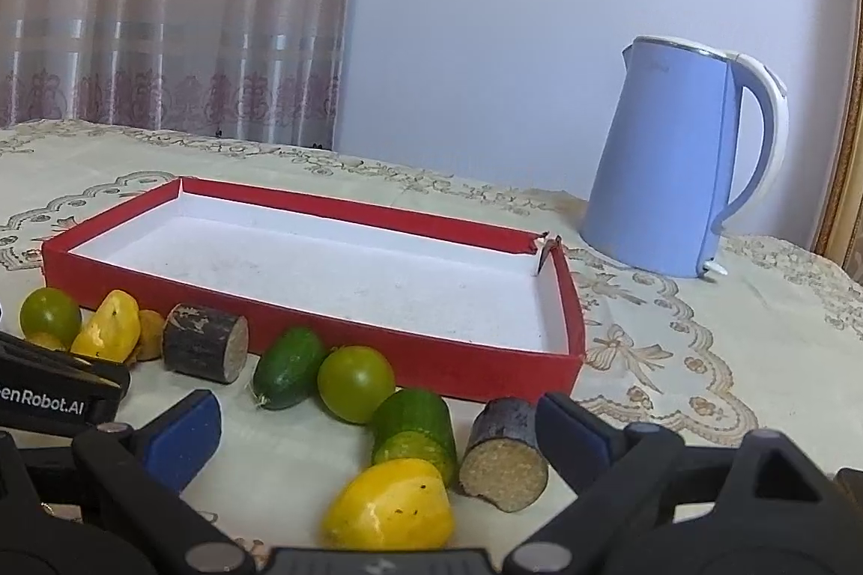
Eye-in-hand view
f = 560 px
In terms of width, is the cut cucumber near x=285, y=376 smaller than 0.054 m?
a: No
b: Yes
b
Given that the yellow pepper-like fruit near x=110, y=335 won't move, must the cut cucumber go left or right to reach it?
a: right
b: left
b
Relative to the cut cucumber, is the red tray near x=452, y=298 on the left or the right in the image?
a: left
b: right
b
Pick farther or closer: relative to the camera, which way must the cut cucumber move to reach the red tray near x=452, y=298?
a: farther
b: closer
a
